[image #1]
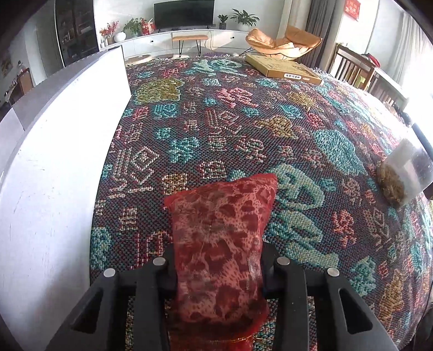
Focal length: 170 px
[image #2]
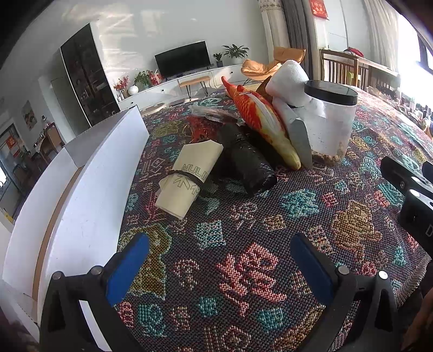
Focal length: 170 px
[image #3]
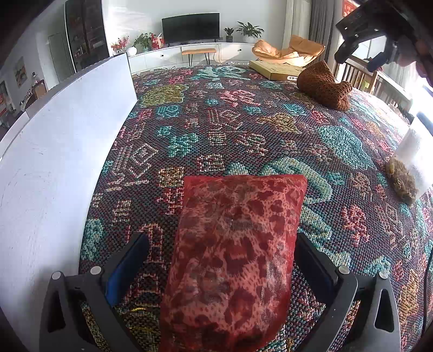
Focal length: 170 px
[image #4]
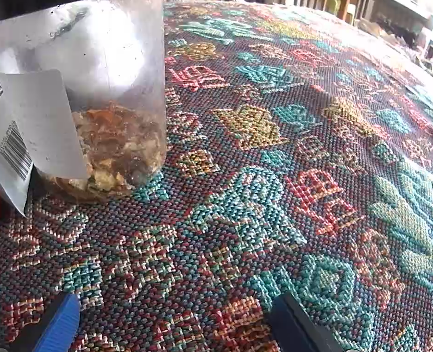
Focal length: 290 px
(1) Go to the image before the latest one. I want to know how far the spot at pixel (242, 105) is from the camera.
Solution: It's 227mm away.
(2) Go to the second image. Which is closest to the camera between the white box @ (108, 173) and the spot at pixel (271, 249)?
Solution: The spot at pixel (271, 249), by the look of it.
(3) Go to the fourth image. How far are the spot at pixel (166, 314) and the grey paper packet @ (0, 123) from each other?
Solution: My estimate is 133mm.
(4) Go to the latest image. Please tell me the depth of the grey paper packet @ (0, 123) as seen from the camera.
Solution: Roughly 122mm.
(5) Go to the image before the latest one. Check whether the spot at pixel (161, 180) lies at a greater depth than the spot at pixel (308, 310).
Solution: yes
